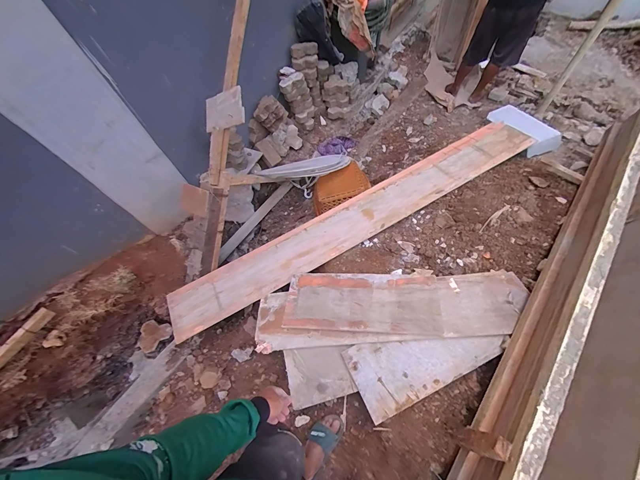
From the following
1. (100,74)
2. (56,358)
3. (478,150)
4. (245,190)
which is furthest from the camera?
(245,190)

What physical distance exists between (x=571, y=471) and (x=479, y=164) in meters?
1.469

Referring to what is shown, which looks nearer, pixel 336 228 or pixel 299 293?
pixel 299 293

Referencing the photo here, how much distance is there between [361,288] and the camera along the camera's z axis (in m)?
1.393

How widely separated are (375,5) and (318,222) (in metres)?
1.639

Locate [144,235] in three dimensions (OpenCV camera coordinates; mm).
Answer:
(-1180, -28, 1839)

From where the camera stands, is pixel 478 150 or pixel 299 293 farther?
pixel 478 150

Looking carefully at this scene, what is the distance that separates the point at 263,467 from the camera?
59.2cm

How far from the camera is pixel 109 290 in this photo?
1587mm

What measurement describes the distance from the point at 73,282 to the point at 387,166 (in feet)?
7.212

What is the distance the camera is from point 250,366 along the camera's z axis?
1.482m

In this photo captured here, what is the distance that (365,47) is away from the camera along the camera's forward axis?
2.080 metres

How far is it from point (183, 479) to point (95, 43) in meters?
1.373

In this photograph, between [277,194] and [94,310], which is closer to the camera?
[94,310]

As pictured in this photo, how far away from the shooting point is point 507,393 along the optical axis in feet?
3.292

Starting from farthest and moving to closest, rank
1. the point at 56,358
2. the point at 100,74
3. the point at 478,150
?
1. the point at 478,150
2. the point at 56,358
3. the point at 100,74

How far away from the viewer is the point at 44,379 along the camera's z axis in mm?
1411

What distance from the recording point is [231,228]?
2.061 metres

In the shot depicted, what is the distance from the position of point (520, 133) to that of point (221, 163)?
1891 millimetres

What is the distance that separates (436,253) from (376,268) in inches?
13.68

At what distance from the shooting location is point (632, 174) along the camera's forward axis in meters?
1.138

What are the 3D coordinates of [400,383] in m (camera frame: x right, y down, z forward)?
(0.344, 0.610, 1.167)

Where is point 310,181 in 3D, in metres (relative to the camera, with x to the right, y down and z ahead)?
(-0.073, -0.462, 2.158)
